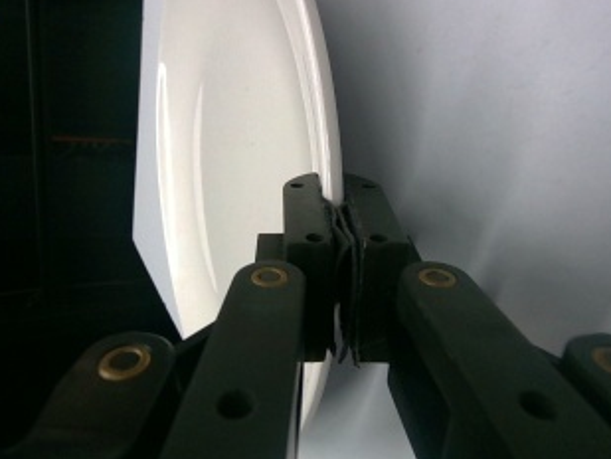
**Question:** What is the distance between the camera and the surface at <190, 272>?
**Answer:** Roughly 10.1 inches

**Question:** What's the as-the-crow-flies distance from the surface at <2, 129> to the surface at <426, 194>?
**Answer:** Roughly 68.8 inches

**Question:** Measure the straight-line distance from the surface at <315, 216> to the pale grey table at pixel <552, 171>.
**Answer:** Roughly 2.0 inches

